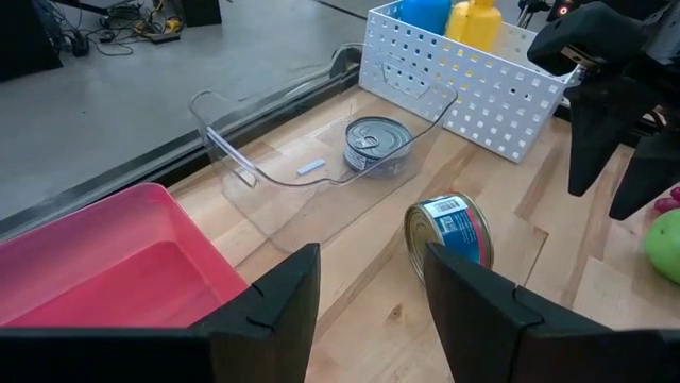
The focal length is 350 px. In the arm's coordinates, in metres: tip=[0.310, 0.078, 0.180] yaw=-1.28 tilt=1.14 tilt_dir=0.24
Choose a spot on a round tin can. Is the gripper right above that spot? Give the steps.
Round tin can: pixel (444, 221)
Going straight down, the gripper lands: below the image
Offset right in the image: about 0.083 m
Offset up in the image: about 0.118 m
Image right, in the arm's axes = (cos(yaw), sin(yaw)) = (cos(-1.28), sin(-1.28)) = (0.287, -0.958)
Image up, in the arm's axes = (-sin(yaw), cos(yaw)) = (0.958, 0.287)
Move = offset right * image right + offset up * image up = 0.083 * (0.287, -0.958) + 0.118 * (0.958, 0.287) = (0.137, -0.046) m
New position = tip + move = (0.310, 0.078) + (0.137, -0.046) = (0.447, 0.032) m
Distance to move = sqrt(0.137^2 + (-0.046)^2) = 0.145 m
Lined up (within 0.02 m)? 0.145 >= 0.02, so no
